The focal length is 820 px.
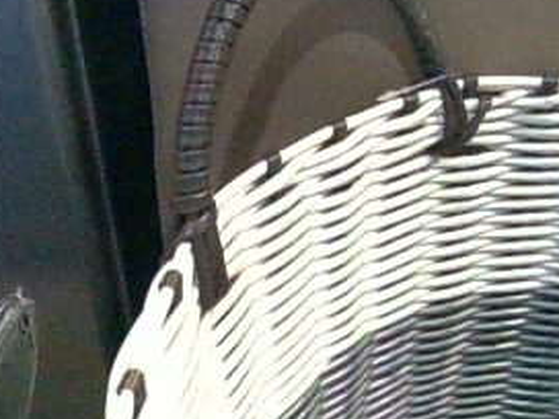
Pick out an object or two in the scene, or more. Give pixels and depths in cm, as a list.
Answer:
- white woven basket (488, 261): 39.5 cm

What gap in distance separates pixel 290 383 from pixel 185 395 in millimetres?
107

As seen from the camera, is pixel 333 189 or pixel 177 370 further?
pixel 333 189

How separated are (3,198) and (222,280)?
0.137 meters

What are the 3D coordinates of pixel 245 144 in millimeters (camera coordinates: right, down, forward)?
(-15, -30, 369)

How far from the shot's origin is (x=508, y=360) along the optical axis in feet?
1.468

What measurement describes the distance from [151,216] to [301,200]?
0.384 feet

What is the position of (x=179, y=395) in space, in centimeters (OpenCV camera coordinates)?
(-2.9, 5.4, 24.4)

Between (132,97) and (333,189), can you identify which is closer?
(333,189)

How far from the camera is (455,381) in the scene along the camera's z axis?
0.448m

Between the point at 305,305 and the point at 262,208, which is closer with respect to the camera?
the point at 262,208

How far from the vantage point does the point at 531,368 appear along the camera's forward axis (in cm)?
44.9

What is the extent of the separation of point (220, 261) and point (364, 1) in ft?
0.431

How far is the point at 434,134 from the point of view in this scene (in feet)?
1.115

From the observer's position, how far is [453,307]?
1.330 ft

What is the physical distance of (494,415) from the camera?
1.551ft

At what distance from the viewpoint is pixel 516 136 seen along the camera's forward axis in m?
0.356

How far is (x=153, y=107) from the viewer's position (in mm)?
365
